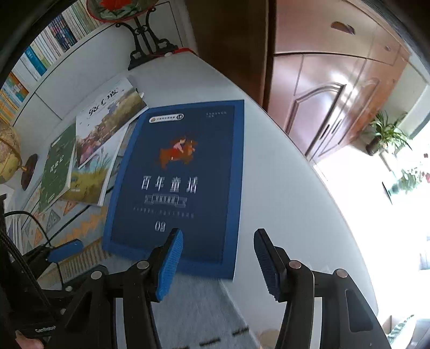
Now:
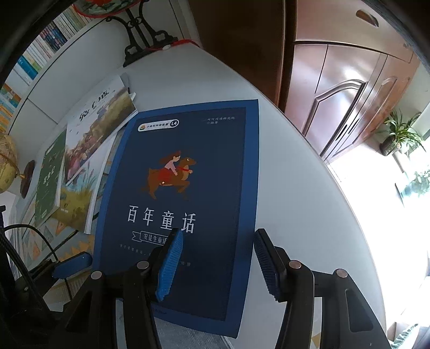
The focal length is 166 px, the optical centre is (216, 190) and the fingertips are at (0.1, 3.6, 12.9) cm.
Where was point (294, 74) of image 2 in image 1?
[275, 79]
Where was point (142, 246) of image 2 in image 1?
[153, 206]
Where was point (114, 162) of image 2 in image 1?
[129, 145]
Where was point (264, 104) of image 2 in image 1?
[249, 104]
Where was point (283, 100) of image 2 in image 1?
[266, 101]
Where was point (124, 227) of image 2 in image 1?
[137, 194]
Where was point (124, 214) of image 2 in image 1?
[138, 184]
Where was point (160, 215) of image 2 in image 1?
[170, 181]
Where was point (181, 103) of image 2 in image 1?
[183, 102]
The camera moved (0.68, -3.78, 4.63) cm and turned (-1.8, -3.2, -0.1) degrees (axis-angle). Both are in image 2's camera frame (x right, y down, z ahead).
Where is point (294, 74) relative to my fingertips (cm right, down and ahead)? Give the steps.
Match in image 1: (275, 79)
Lens distortion: too large to triangulate
Depth ≈ 15.7 cm
Right of the camera ≈ 10.1 cm
Down from the camera ≈ -14.9 cm
Offset = (right, down, depth) - fingertips = (10.1, -14.9, 15.7) - (0.1, 3.6, 12.9) = (10.0, -18.5, 2.8) cm
Between the fingers? no
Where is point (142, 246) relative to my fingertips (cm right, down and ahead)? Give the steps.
Match in image 1: (153, 206)
Lens distortion: too large to triangulate
Depth ≈ 13.2 cm
Right of the camera ≈ -6.7 cm
Down from the camera ≈ 5.1 cm
Offset = (right, down, depth) - fingertips = (-6.7, 5.1, 13.2) - (0.1, 3.6, 12.9) = (-6.8, 1.5, 0.3) cm
Between the fingers? no
